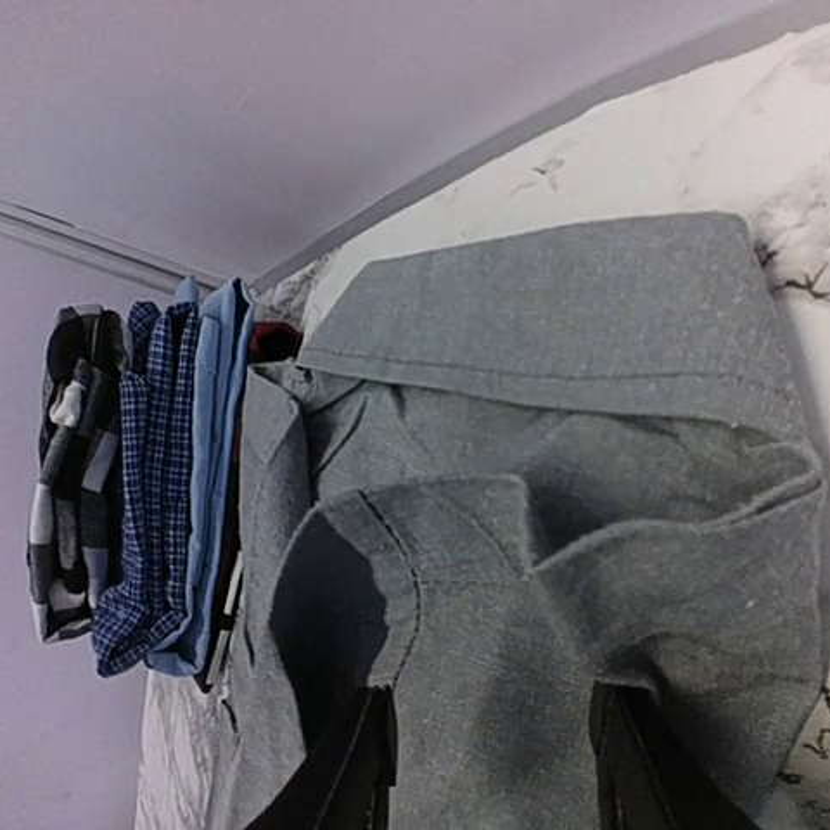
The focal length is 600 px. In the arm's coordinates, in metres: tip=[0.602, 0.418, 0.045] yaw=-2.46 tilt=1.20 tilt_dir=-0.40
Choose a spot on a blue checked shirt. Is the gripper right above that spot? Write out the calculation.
Blue checked shirt: pixel (140, 609)
Going straight down, the gripper lands at: (552, 710)
Error right in the picture ~ -0.254 m
Error up in the picture ~ 0.041 m
Picture right, in the arm's axes = (cos(yaw), sin(yaw)) = (cos(-2.46), sin(-2.46)) = (-0.777, -0.630)
Picture up, in the arm's axes = (-sin(yaw), cos(yaw)) = (0.630, -0.777)
Move = error right * picture right + error up * picture up = -0.254 * (-0.777, -0.630) + 0.041 * (0.630, -0.777) = (0.223, 0.128) m
Goal = tip + move = (0.602, 0.418) + (0.223, 0.128) = (0.825, 0.546) m
Distance to move = sqrt(0.223**2 + 0.128**2) = 0.257 m
Lined up (within 0.02 m)? 0.257 >= 0.02, so no
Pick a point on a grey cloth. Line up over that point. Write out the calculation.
Grey cloth: pixel (533, 483)
Going straight down, the gripper lands at: (552, 710)
Error right in the picture ~ 0.004 m
Error up in the picture ~ 0.044 m
Picture right, in the arm's axes = (cos(yaw), sin(yaw)) = (cos(-2.46), sin(-2.46)) = (-0.777, -0.630)
Picture up, in the arm's axes = (-sin(yaw), cos(yaw)) = (0.630, -0.777)
Move = error right * picture right + error up * picture up = 0.004 * (-0.777, -0.630) + 0.044 * (0.630, -0.777) = (0.025, -0.037) m
Goal = tip + move = (0.602, 0.418) + (0.025, -0.037) = (0.627, 0.381) m
Distance to move = sqrt(0.025**2 + (-0.037)**2) = 0.045 m
Lined up before moving (within 0.02 m)? 0.045 >= 0.02, so no
